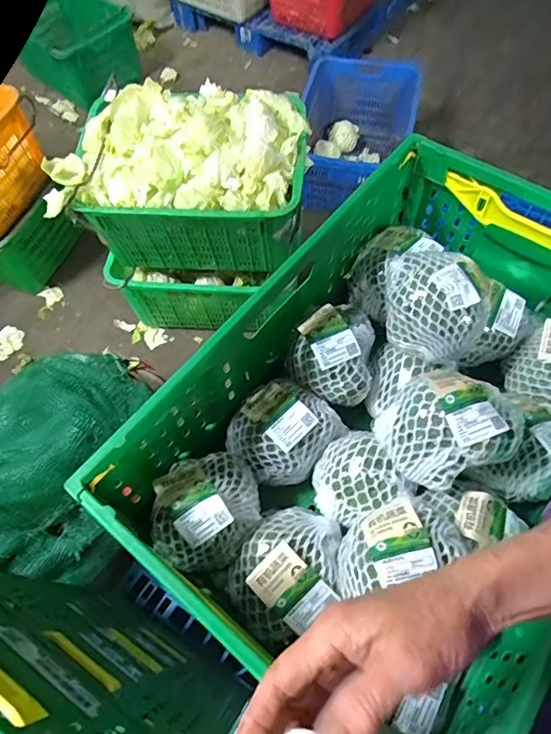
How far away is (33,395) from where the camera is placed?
37.60 inches

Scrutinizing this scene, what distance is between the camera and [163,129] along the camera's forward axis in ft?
4.079

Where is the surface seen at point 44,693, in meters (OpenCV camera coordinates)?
(-0.217, 0.307, 0.451)

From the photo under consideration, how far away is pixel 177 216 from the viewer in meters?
1.230

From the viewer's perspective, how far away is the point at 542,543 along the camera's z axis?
273 mm

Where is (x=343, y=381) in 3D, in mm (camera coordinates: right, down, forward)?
(84, 18, 591)

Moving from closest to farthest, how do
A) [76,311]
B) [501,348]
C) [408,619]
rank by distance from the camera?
[408,619], [501,348], [76,311]

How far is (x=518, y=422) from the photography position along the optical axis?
0.504 m

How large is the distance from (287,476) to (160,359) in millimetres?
1233

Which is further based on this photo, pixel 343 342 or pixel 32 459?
pixel 32 459

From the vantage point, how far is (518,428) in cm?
49.7

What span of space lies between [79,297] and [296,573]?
1.643 metres

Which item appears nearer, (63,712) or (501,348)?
(63,712)

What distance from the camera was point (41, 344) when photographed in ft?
5.772

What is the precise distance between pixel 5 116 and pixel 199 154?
0.774 m

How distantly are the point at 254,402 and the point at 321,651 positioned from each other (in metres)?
0.373

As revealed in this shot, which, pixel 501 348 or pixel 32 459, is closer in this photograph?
pixel 501 348

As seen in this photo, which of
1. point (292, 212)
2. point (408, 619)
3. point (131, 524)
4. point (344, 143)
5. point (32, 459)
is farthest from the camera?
point (344, 143)

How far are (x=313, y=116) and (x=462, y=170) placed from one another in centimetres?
194.6

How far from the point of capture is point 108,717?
0.490 metres

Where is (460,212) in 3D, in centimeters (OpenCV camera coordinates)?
(26.1, -21.9, 67.9)

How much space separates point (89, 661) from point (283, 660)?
485 millimetres

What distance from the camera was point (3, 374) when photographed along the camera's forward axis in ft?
5.624
